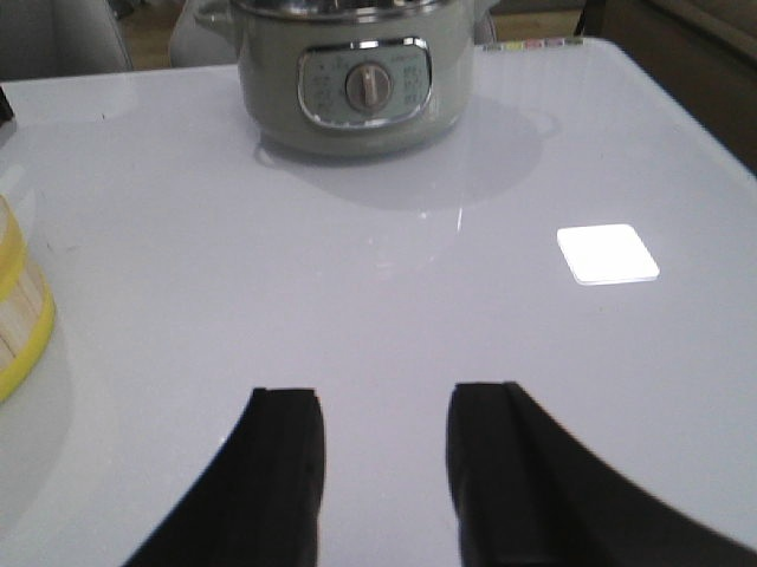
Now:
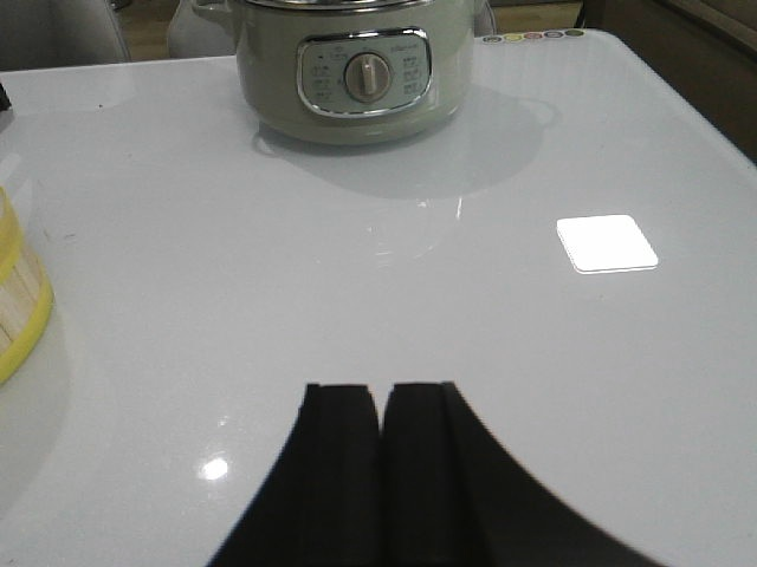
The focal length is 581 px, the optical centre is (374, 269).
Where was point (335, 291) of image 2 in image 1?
[336, 303]
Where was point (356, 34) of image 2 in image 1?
[357, 44]
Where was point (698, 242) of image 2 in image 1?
[699, 253]
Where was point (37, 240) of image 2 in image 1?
[39, 252]
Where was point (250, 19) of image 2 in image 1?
[251, 29]
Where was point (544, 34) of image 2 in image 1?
[544, 43]
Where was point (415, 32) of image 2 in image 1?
[416, 42]
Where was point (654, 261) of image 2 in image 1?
[656, 272]
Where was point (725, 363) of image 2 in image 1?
[728, 375]
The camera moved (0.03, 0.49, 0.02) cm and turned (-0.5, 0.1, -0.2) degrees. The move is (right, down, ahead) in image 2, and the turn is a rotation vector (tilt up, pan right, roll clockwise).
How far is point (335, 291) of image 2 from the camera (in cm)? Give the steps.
In image 1: (336, 303)
Lens distortion: small
Without the rotation = (336, 303) rotated by (0.5, -0.1, 0.2) degrees = (335, 298)
Disparity in y = 298 − 291 = 7 px, too small to triangulate
Depth by eye ≈ 42.7 cm
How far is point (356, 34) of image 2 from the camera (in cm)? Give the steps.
In image 1: (357, 44)
Lens distortion: small
Without the rotation = (357, 44) rotated by (0.5, -0.1, 0.2) degrees = (357, 38)
Disparity in y = 38 − 34 = 4 px, too small to triangulate
Depth by eye ≈ 49.9 cm
